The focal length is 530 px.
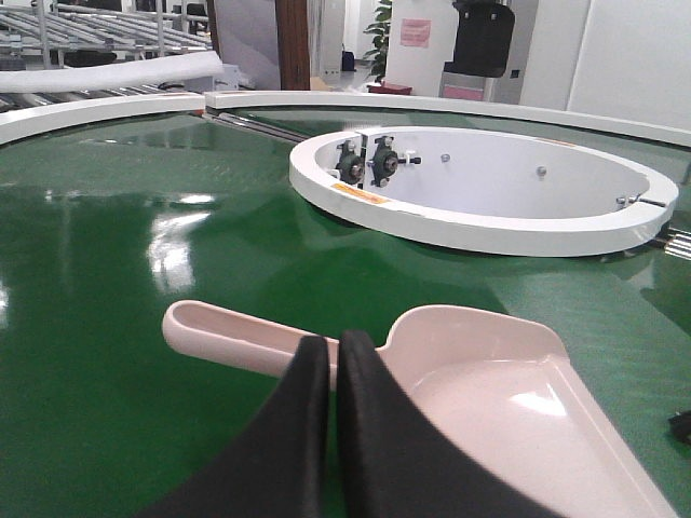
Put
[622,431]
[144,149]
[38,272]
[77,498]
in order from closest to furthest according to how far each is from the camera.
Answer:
[77,498] < [622,431] < [38,272] < [144,149]

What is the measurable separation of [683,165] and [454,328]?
1054mm

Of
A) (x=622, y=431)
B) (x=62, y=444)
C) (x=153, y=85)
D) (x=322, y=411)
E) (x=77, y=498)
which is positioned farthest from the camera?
(x=153, y=85)

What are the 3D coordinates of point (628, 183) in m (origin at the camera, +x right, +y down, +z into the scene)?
(0.499, -0.088, 0.902)

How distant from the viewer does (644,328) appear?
486 millimetres

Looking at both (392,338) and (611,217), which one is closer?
(392,338)

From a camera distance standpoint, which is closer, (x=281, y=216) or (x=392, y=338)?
(x=392, y=338)

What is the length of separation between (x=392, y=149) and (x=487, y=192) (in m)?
0.232

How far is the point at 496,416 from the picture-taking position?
14.09 inches

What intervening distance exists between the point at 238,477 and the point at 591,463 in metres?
0.324

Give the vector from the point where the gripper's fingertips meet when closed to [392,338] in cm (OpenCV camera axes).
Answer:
(3.6, 3.2, 20.2)

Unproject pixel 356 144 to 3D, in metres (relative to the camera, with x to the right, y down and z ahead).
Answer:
(0.046, -0.178, 1.027)

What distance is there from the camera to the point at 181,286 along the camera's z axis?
501 mm

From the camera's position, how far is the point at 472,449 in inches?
12.85

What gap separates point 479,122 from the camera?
153.9 centimetres

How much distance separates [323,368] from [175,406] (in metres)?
0.278

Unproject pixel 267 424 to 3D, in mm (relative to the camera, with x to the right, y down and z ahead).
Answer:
(-10, 30, 84)

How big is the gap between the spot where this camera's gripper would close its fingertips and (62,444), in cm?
26.6

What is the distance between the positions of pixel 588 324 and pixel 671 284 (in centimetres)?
16.2

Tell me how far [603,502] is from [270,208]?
51.3cm

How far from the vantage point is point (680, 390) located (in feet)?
1.320

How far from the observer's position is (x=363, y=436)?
8.4 centimetres

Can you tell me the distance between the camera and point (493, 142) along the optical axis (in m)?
1.136

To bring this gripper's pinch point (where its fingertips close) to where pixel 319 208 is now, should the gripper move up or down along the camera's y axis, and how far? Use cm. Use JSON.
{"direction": "up", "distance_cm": 6.7}

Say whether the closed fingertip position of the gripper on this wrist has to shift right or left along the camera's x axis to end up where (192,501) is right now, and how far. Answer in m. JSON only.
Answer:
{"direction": "left", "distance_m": 0.017}

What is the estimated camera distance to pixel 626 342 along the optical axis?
0.461 metres

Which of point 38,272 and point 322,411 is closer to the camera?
point 322,411
